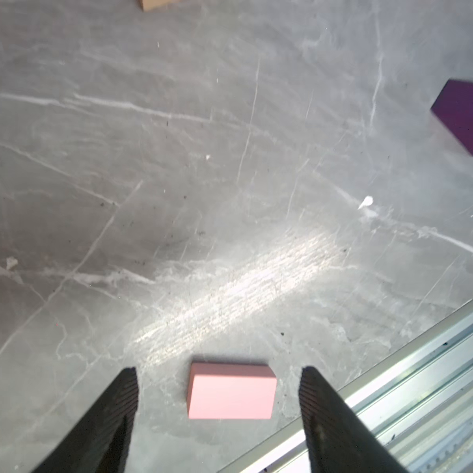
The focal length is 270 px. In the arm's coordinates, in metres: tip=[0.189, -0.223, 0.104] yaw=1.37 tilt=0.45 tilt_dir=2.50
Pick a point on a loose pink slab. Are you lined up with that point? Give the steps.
Loose pink slab: at (231, 390)
Spot straight below the gripper: (189, 300)
Error right in the image ≈ 0.027 m
Error up in the image ≈ -0.057 m
Image right, in the arm's axes = (cos(yaw), sin(yaw)) = (cos(1.37), sin(1.37)) = (0.199, 0.980)
Image up, in the arm's axes = (-sin(yaw), cos(yaw)) = (-0.980, 0.199)
Move = error right * image right + error up * image up = 0.027 * (0.199, 0.980) + (-0.057) * (-0.980, 0.199) = (0.061, 0.015) m
New position = tip + move = (0.189, -0.223) + (0.061, 0.015) = (0.250, -0.208) m
Distance to move = sqrt(0.061^2 + 0.015^2) = 0.063 m
Lined up (within 0.02 m)? 0.063 >= 0.02, so no
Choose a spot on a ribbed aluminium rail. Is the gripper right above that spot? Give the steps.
Ribbed aluminium rail: at (423, 388)
Spot straight below the gripper: (189, 300)
Error right in the image ≈ 0.208 m
Error up in the image ≈ -0.089 m
Image right, in the arm's axes = (cos(yaw), sin(yaw)) = (cos(1.37), sin(1.37)) = (0.199, 0.980)
Image up, in the arm's axes = (-sin(yaw), cos(yaw)) = (-0.980, 0.199)
Move = error right * image right + error up * image up = 0.208 * (0.199, 0.980) + (-0.089) * (-0.980, 0.199) = (0.129, 0.186) m
New position = tip + move = (0.189, -0.223) + (0.129, 0.186) = (0.318, -0.037) m
Distance to move = sqrt(0.129^2 + 0.186^2) = 0.226 m
Lined up (within 0.02 m)? 0.226 >= 0.02, so no
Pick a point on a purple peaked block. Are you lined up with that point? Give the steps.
Purple peaked block: at (471, 115)
Spot straight below the gripper: (189, 300)
Error right in the image ≈ 0.206 m
Error up in the image ≈ 0.125 m
Image right, in the arm's axes = (cos(yaw), sin(yaw)) = (cos(1.37), sin(1.37)) = (0.199, 0.980)
Image up, in the arm's axes = (-sin(yaw), cos(yaw)) = (-0.980, 0.199)
Move = error right * image right + error up * image up = 0.206 * (0.199, 0.980) + 0.125 * (-0.980, 0.199) = (-0.082, 0.227) m
New position = tip + move = (0.189, -0.223) + (-0.082, 0.227) = (0.107, 0.004) m
Distance to move = sqrt((-0.082)^2 + 0.227^2) = 0.241 m
Lined up (within 0.02 m)? 0.241 >= 0.02, so no
